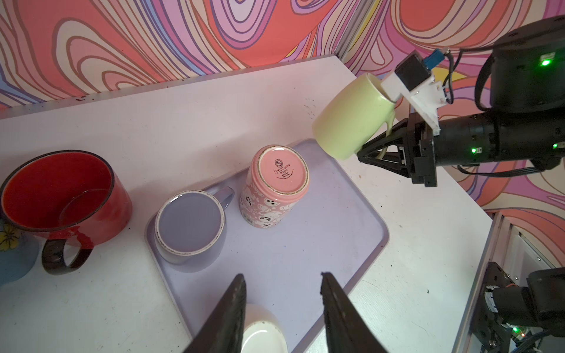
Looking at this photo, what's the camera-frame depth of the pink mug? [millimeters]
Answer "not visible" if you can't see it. 249 mm
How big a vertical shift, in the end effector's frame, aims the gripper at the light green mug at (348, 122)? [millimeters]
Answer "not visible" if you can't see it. Up by 22 mm
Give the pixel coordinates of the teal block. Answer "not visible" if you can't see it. not visible
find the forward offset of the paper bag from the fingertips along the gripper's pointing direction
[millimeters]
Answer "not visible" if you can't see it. not visible
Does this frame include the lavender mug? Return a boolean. True
